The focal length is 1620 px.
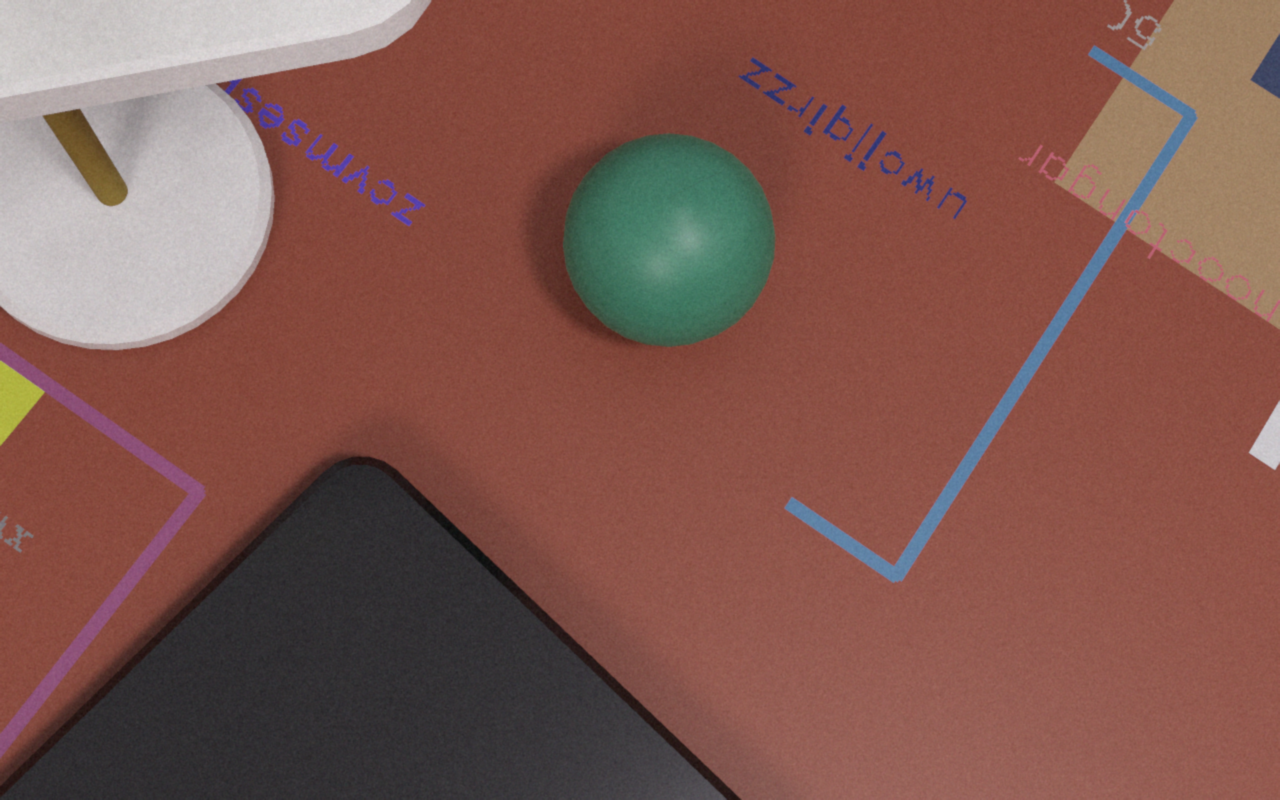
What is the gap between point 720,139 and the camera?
0.333m

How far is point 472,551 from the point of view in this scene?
0.296 meters

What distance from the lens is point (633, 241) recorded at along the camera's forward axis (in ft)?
0.940

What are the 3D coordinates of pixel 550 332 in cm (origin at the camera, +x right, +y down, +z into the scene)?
(-1.8, -1.3, 32.0)

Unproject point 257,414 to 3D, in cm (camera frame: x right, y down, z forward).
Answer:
(-7.3, 0.3, 31.1)

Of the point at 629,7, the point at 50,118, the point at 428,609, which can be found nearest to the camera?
the point at 50,118

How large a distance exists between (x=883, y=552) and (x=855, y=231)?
0.216 feet

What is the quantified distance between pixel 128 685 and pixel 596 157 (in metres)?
0.136

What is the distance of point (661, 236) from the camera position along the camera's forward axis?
28.5 centimetres

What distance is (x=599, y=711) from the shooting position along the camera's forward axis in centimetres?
29.0

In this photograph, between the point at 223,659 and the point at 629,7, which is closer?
the point at 223,659

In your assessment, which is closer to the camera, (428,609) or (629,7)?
(428,609)

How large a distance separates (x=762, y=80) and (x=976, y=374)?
75 mm

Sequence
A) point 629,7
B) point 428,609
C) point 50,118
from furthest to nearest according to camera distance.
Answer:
point 629,7
point 428,609
point 50,118

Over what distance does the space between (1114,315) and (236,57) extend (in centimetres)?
20.5

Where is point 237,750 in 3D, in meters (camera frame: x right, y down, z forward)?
(-0.070, 0.061, 0.284)

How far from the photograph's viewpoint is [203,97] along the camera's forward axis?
1.043ft

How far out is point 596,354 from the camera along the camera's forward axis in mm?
319

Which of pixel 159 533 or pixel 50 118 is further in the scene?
pixel 159 533

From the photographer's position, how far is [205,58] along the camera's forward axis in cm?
18.3

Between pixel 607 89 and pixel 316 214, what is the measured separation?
65 millimetres

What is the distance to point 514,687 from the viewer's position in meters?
0.290

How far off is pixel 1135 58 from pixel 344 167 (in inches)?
6.59
